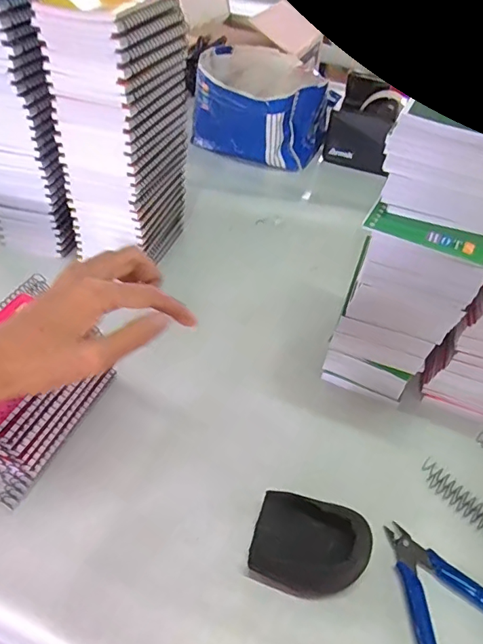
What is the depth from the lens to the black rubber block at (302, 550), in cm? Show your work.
Edge pixels: (253, 533), (368, 563)
Physical size parallel to the image plane ≈ 9.1 cm
Size in pixels = √((368 - 253)² + (563 - 533)²) = 119 px
Focal length ≈ 480 px
Distance = focal length · physical size / size in pixels = 480 · 9.1 / 119 = 36.7 cm
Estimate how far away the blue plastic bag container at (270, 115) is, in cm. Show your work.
Edge pixels: (193, 108), (332, 108)
Physical size parallel to the image plane ≈ 24.7 cm
Size in pixels = 332 - 193 = 139 px
Distance = focal length · physical size / size in pixels = 480 · 24.7 / 139 = 85.3 cm
